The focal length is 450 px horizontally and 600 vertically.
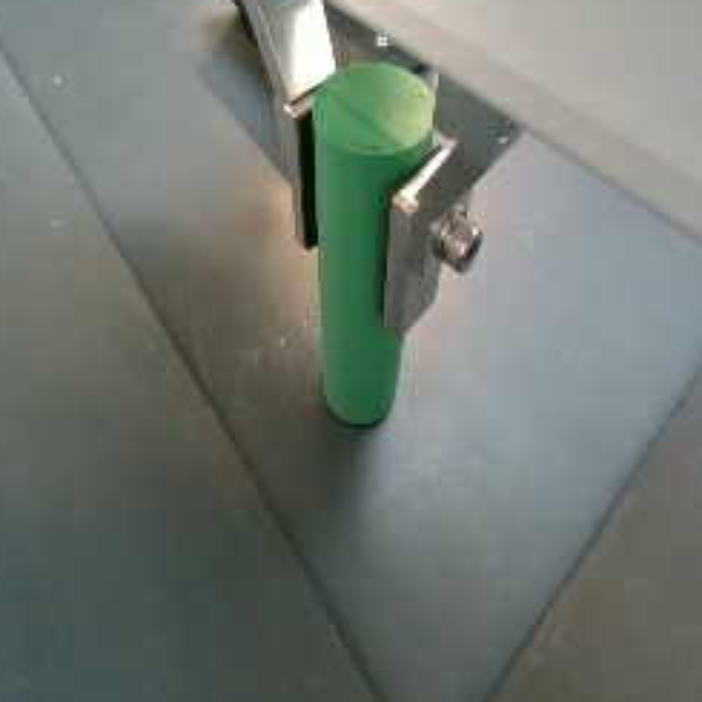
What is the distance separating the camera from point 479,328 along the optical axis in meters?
0.22

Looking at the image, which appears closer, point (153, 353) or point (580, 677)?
point (580, 677)

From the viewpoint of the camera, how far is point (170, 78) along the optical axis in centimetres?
28.0

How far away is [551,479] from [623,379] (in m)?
0.06

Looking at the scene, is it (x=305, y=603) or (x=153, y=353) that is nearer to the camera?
(x=305, y=603)

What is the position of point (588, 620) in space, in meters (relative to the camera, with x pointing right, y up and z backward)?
(0.078, -0.067, -0.148)

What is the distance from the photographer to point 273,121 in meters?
0.27

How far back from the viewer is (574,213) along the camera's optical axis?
254 millimetres

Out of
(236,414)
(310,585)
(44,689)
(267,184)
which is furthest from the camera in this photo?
(267,184)

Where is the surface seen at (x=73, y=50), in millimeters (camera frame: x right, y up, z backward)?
(-182, 148, -286)

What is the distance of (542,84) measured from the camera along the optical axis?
0.07 meters

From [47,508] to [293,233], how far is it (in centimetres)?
15.2

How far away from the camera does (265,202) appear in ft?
0.79

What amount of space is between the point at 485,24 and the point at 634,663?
139mm

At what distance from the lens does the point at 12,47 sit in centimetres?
28.2

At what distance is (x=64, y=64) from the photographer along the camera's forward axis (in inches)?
10.99

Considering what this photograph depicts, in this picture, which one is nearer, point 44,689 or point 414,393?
point 44,689

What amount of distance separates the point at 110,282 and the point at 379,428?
0.400 ft

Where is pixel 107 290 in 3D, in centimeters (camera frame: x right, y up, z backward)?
(-9.9, 1.8, -17.9)

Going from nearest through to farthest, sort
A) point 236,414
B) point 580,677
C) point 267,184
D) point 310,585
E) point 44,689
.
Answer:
point 44,689, point 580,677, point 310,585, point 236,414, point 267,184

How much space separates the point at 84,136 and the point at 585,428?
289 mm

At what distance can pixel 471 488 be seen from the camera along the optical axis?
0.18 metres
